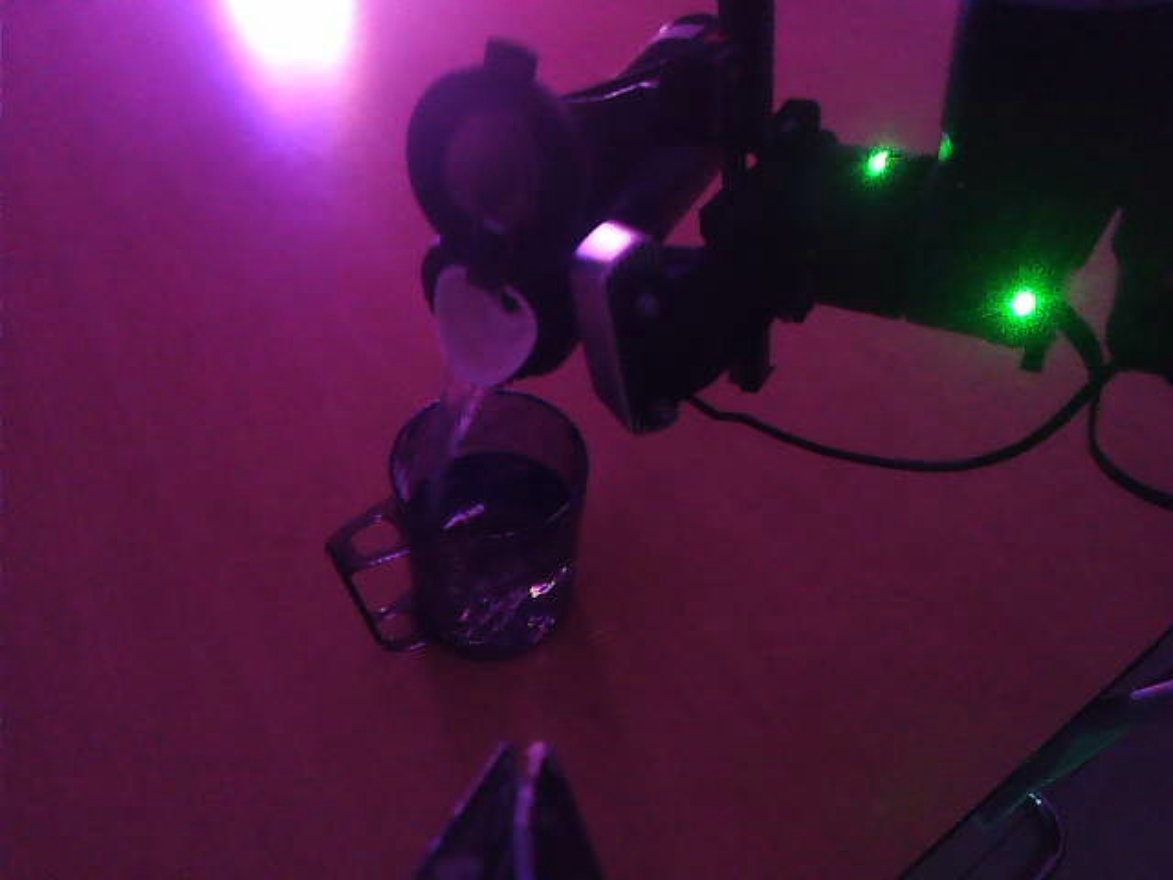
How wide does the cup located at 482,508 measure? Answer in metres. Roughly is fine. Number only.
0.08
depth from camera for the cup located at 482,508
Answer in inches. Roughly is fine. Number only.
14
